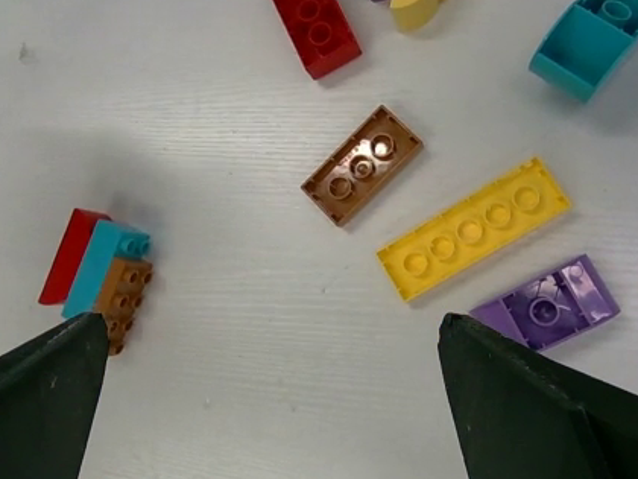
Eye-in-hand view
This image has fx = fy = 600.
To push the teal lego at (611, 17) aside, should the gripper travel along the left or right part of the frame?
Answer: Right.
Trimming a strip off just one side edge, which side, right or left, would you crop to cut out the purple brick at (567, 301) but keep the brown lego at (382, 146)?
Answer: Right.
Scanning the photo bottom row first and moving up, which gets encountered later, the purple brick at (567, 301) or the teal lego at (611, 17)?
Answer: The teal lego.
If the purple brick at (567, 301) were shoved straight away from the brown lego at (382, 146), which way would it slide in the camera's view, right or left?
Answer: Right.
